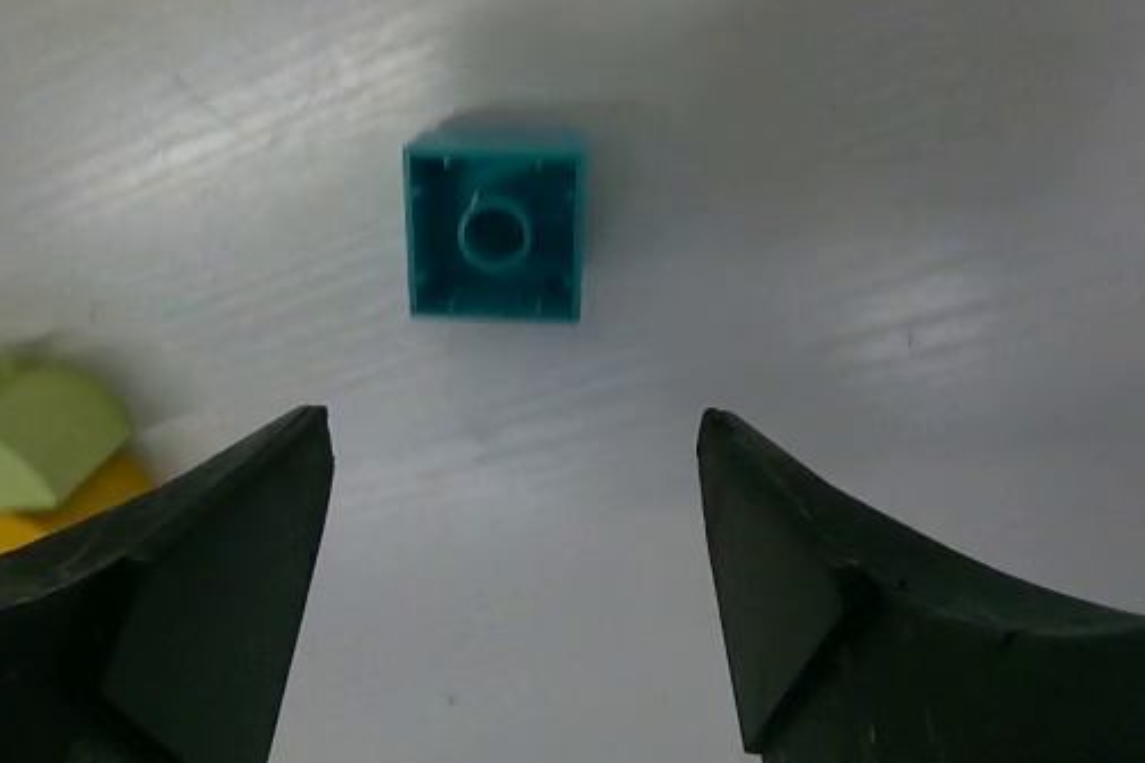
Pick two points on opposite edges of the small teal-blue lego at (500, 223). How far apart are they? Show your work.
Real span ≈ 3.1 cm
Opposite edges: (409, 221), (584, 226)
Apparent span = sqrt((584 - 409)^2 + (226 - 221)^2) = 175 px
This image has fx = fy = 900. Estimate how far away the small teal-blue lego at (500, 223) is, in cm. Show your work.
Distance from the camera = focal length * real span / apparent span = 900 * 3.1 / 175 = 15.9 cm
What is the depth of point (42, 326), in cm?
19.8
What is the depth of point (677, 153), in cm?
17.3
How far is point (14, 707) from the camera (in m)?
0.063
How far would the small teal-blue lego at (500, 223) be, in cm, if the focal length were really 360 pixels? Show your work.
Distance from the camera = focal length * real span / apparent span = 360 * 3.1 / 175 = 6.4 cm
